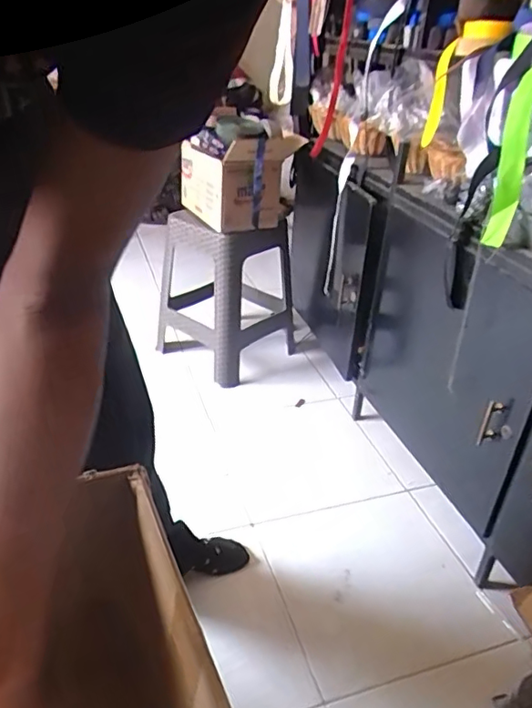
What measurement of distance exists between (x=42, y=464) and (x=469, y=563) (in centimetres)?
107.2

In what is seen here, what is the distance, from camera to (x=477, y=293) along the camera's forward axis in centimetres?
101.1

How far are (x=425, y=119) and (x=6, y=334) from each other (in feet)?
3.076

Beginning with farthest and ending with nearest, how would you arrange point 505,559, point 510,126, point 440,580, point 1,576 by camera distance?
point 440,580 > point 505,559 > point 510,126 > point 1,576

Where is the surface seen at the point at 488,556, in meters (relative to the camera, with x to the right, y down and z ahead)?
(0.432, 0.393, 1.077)

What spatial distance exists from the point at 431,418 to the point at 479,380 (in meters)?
0.358

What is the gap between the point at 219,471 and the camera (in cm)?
142.0

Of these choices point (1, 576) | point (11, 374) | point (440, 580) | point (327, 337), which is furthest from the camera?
point (327, 337)

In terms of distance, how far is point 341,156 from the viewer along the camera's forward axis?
56.48 inches

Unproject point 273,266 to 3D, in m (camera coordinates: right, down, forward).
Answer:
(0.025, -0.282, 1.781)

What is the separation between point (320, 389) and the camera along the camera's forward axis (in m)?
1.703

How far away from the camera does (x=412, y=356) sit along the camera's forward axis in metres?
1.602

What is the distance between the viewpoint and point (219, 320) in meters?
1.609

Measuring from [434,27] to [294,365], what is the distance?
1.028m

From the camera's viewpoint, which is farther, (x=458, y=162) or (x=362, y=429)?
(x=362, y=429)

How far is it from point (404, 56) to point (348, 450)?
941mm

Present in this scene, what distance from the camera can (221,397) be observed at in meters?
1.662

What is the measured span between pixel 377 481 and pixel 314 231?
2.477 ft

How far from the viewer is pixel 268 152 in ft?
4.538

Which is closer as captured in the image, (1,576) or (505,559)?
(1,576)

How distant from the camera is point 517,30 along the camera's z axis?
0.823 m

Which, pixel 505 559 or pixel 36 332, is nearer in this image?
pixel 36 332

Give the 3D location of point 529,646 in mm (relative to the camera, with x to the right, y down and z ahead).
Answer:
(476, 528, 1002)
